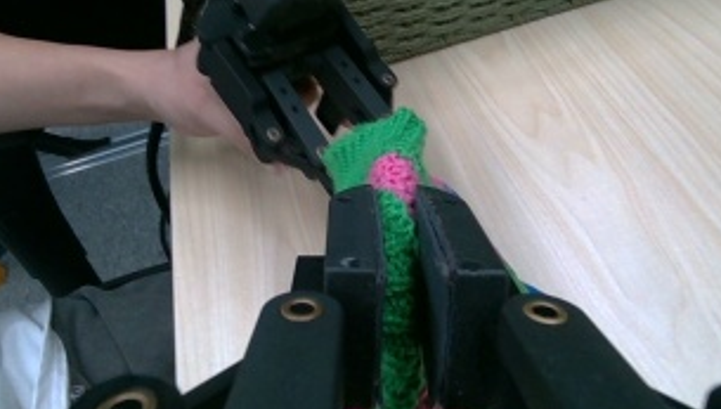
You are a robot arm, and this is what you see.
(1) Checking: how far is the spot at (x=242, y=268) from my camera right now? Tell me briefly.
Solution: Somewhere near 12.0 in.
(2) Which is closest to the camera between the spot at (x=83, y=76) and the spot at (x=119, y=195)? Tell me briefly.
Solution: the spot at (x=83, y=76)
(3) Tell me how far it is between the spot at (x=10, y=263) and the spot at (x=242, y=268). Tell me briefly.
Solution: About 46.9 in apart.
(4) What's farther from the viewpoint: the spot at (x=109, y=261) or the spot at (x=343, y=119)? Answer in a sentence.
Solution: That's the spot at (x=109, y=261).
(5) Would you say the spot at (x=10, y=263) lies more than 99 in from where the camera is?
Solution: No.
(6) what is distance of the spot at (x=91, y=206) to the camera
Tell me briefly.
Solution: 49.7 in.
